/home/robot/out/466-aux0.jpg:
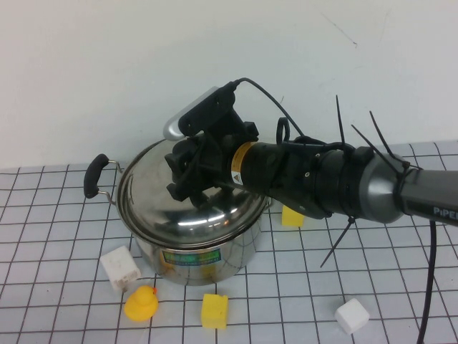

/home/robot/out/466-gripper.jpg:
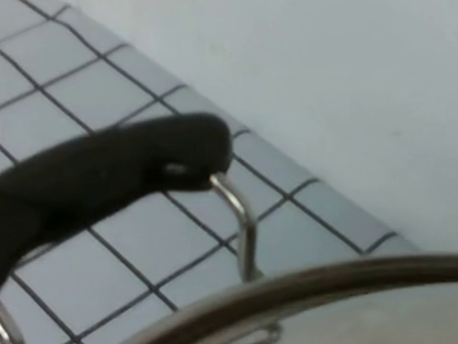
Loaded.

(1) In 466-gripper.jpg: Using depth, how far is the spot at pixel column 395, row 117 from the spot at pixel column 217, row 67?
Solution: 4.4 in
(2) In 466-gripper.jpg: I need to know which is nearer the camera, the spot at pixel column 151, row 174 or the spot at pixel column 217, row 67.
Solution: the spot at pixel column 151, row 174
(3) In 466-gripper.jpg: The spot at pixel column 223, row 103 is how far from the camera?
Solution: 17.8 in
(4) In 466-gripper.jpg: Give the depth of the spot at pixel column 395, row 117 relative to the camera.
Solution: 14.3 in
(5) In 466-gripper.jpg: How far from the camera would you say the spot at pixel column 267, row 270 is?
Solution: 15.0 in
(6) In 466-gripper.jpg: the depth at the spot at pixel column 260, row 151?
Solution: 17.0 in
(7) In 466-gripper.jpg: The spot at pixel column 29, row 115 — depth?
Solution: 18.0 in
